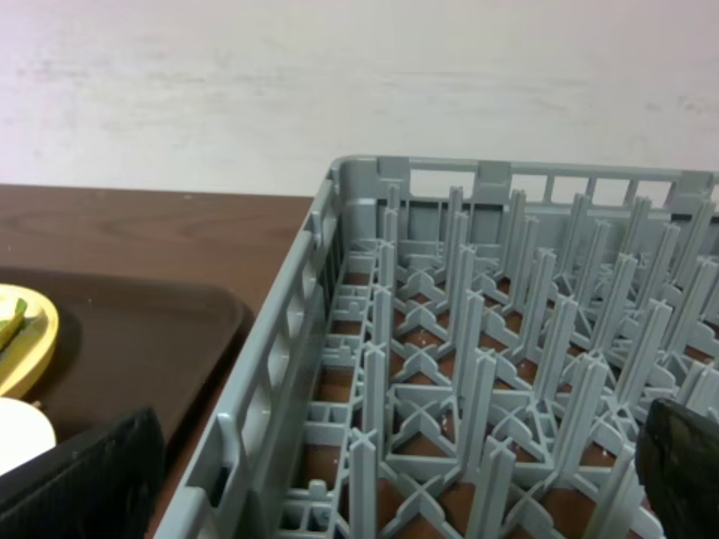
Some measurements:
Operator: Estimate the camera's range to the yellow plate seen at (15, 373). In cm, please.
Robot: 31.6 cm
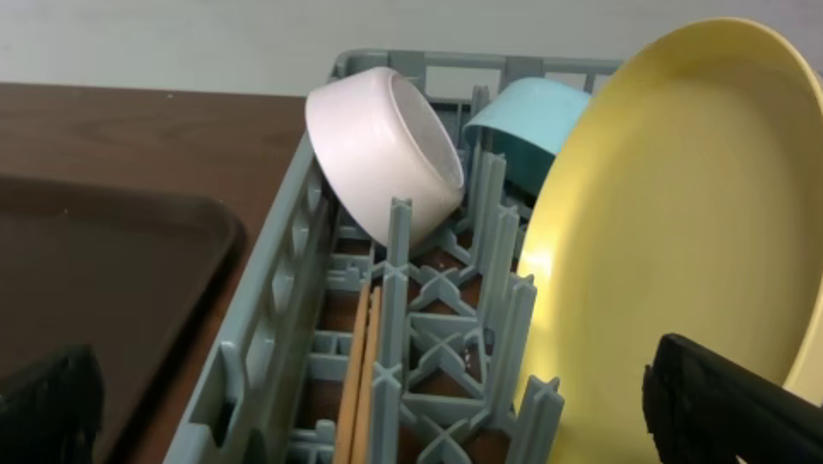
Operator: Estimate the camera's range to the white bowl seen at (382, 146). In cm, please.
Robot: 29.9 cm
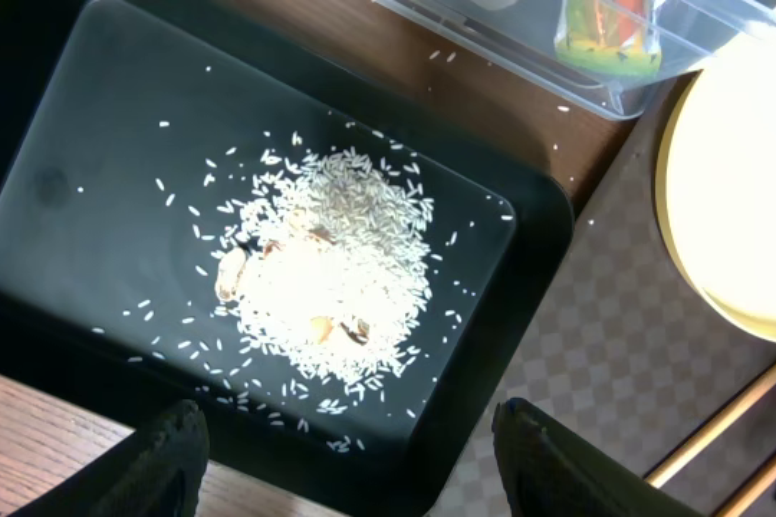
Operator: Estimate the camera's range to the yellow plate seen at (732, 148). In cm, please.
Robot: 26.1 cm
